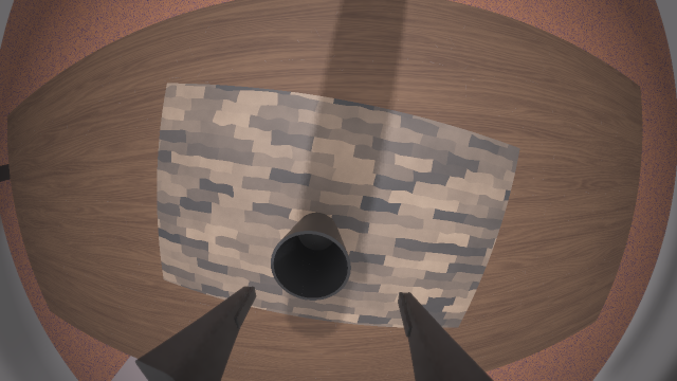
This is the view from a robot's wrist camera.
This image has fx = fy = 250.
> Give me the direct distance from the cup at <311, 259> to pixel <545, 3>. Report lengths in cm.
176.6 centimetres
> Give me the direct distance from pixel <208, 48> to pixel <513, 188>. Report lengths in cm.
46.6 centimetres
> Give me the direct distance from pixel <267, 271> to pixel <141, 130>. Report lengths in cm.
27.9 centimetres
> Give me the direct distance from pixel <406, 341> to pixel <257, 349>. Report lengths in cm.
25.6 centimetres
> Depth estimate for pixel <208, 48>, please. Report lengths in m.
0.262 metres
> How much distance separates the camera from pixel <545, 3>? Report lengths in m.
0.801 metres
